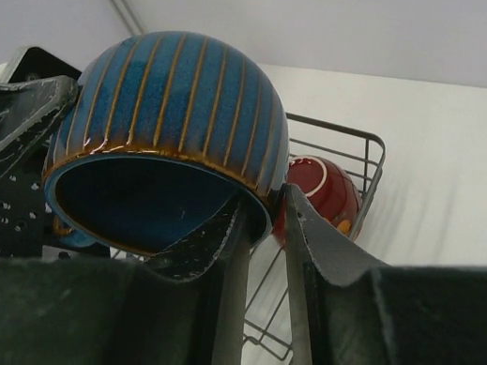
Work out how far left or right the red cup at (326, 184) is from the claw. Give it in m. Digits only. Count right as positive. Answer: 0.054
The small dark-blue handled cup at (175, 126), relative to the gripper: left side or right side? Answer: left
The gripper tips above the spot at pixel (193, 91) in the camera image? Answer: no
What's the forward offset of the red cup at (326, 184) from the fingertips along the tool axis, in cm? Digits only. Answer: 12.6
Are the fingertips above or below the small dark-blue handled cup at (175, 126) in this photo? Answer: below
